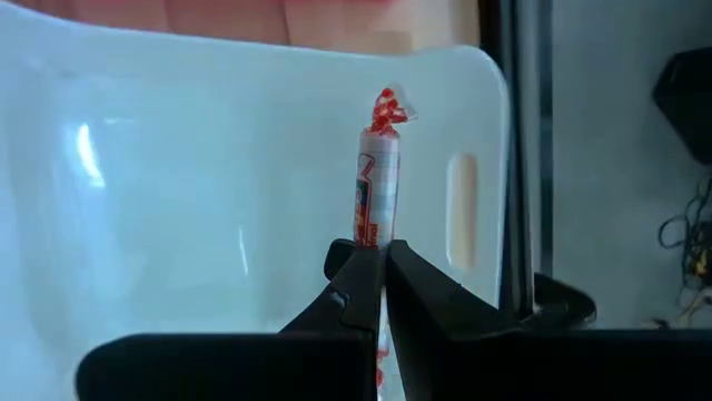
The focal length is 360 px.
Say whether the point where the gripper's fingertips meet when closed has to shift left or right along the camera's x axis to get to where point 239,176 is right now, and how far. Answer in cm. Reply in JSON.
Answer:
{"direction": "left", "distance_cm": 6.8}

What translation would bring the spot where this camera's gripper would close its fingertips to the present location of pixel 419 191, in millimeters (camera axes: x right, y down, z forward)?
(25, -23, 90)

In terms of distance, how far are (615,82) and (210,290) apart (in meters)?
2.006

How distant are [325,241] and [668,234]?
2.497 m

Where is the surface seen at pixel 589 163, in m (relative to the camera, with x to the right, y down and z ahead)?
(1.063, -0.159, 1.627)

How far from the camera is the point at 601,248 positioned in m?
1.749

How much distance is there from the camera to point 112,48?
15.9cm

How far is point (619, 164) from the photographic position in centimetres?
171.9

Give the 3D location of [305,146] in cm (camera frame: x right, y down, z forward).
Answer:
(-2.6, -2.7, 19.3)

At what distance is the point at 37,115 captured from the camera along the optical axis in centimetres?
14.8

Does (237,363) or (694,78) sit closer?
(237,363)

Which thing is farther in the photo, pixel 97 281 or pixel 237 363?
pixel 97 281

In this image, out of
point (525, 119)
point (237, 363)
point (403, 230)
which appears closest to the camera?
point (237, 363)

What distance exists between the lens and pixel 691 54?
5.561 ft

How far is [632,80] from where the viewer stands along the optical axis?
5.505 feet

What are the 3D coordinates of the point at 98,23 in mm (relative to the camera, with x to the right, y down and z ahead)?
(-112, -76, 157)

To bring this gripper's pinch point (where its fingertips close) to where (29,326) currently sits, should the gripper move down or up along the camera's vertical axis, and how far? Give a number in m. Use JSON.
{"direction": "down", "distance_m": 0.039}

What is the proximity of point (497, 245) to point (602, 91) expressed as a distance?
184.5 centimetres

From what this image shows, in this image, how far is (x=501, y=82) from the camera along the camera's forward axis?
5.75 inches

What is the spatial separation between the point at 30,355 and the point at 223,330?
81mm

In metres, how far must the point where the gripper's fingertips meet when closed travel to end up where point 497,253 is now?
0.077

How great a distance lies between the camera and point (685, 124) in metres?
1.795

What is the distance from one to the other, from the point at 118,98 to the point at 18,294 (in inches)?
3.75

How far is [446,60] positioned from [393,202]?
7.5cm

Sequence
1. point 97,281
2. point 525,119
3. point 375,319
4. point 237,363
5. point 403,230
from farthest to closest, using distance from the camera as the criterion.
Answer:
point 525,119
point 403,230
point 97,281
point 375,319
point 237,363

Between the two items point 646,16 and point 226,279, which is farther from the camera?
point 646,16

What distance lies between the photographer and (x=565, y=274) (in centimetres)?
166.2
